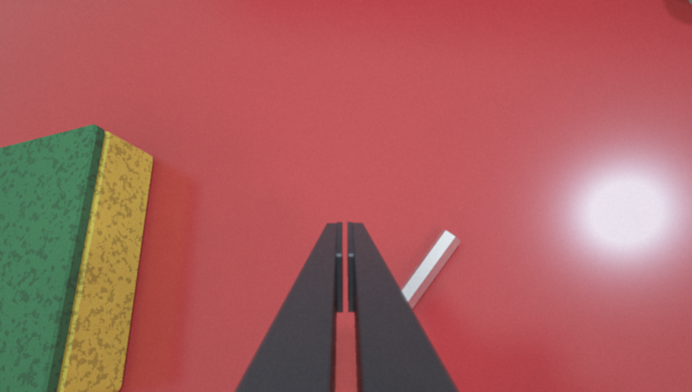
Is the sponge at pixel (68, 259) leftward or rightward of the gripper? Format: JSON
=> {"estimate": "left"}
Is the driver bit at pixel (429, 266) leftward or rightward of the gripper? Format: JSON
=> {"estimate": "right"}
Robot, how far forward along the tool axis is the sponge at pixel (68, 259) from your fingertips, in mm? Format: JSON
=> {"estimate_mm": 57}
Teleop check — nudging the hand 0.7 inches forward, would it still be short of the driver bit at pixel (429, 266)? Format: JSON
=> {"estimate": true}
